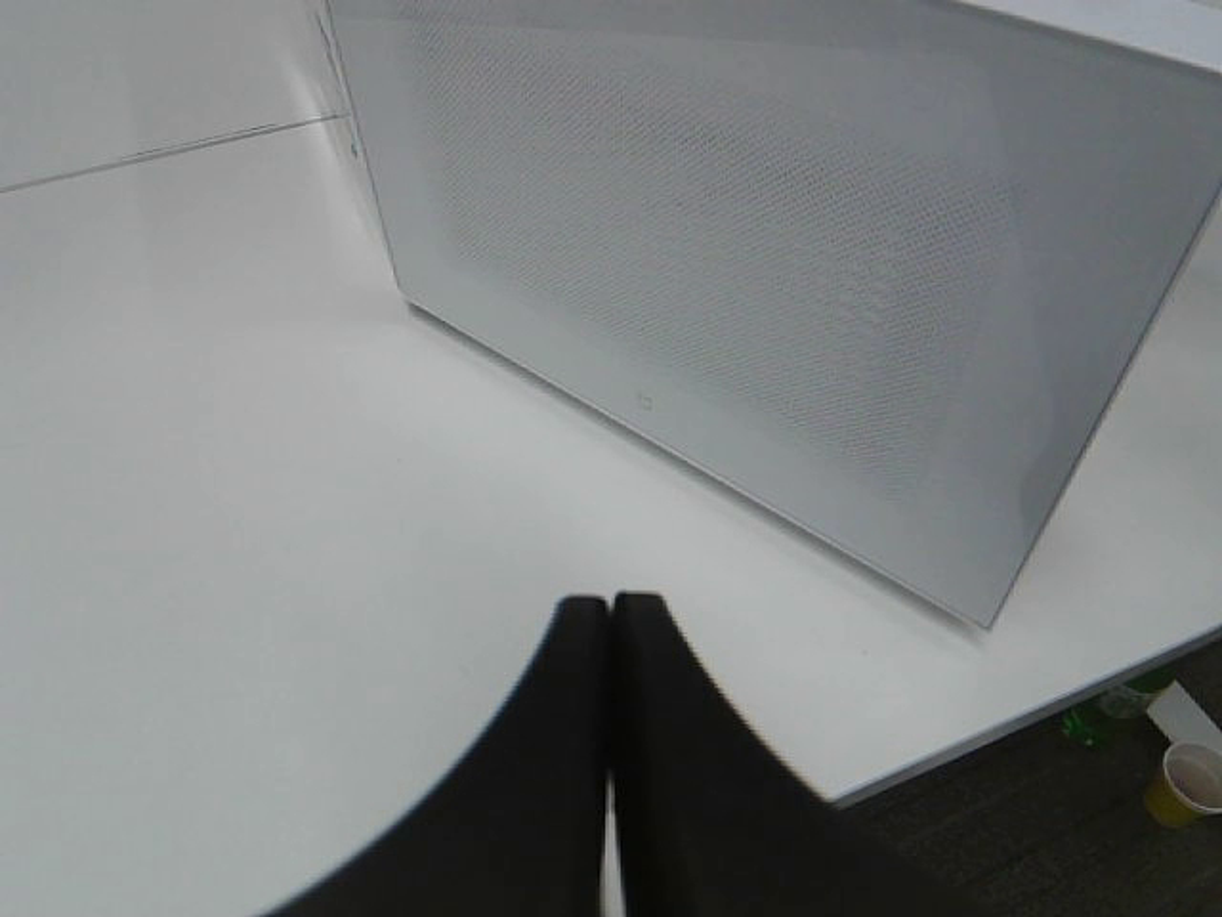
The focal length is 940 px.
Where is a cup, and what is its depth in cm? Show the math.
Pixel: (1186, 788)
Endpoints: (1182, 744), (1182, 824)
Apparent size = 824 - 744 = 80 px
True size ≈ 9.4 cm
Depth = focal length · true size / apparent size = 940 · 9.4 / 80 = 110.5 cm
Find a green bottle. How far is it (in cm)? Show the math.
Pixel: (1110, 715)
Endpoints: (1068, 736), (1159, 692)
Apparent size = √((1159 - 1068)² + (736 - 692)²) = 101 px
True size ≈ 11.9 cm
Depth = focal length · true size / apparent size = 940 · 11.9 / 101 = 110.8 cm
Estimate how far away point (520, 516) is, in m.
0.445
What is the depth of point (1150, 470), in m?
0.453
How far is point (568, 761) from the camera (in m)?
0.079
